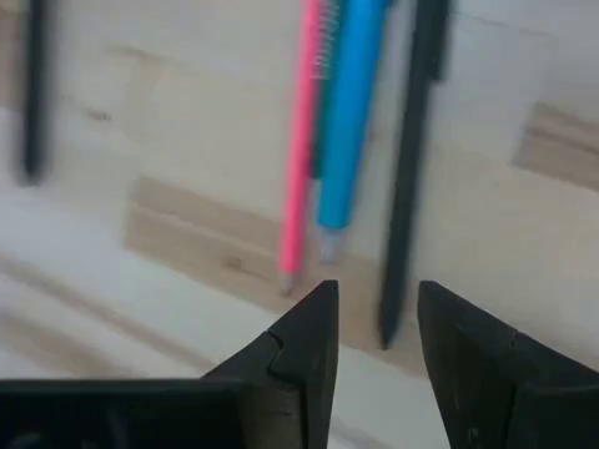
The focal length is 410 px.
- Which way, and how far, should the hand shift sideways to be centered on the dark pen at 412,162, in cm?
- right 1.5 cm
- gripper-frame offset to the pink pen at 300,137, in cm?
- left 2.6 cm / up 3.3 cm / forward 6.3 cm
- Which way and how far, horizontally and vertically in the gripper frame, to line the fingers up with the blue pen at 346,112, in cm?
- left 0.9 cm / up 4.3 cm
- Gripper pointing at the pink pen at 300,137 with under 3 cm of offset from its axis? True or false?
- false
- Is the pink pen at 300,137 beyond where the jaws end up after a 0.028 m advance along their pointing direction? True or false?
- true
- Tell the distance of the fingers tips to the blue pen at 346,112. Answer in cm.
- 7.0 cm
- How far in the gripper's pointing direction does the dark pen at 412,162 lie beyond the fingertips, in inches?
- 2.0 in
